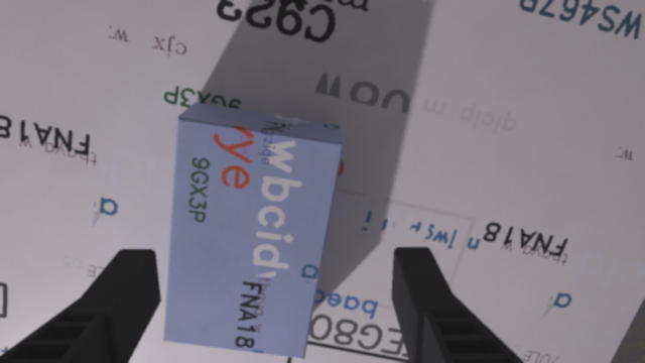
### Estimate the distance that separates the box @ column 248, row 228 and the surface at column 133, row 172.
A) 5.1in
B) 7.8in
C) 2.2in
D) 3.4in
C

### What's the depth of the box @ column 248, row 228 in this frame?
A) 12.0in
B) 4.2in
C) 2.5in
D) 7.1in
D

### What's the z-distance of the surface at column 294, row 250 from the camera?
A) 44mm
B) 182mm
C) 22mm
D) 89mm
B

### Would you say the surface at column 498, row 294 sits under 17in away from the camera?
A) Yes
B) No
A

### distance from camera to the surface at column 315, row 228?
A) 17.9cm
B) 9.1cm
A

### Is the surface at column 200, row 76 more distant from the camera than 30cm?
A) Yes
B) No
B

